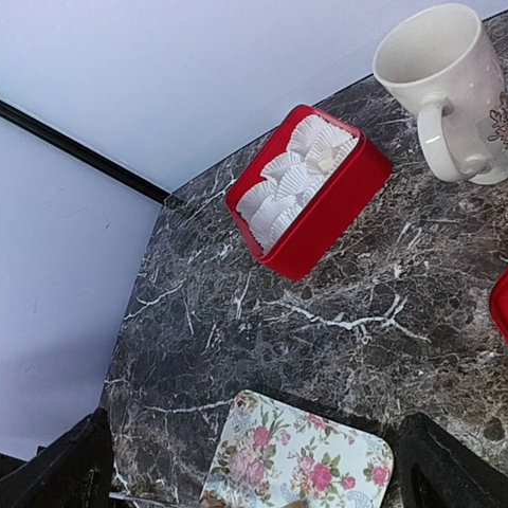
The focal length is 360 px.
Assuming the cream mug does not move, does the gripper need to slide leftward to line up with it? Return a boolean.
false
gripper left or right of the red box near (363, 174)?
left
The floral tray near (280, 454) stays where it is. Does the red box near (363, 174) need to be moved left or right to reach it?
left
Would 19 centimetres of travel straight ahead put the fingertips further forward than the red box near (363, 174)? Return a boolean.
false
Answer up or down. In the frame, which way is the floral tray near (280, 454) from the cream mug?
down
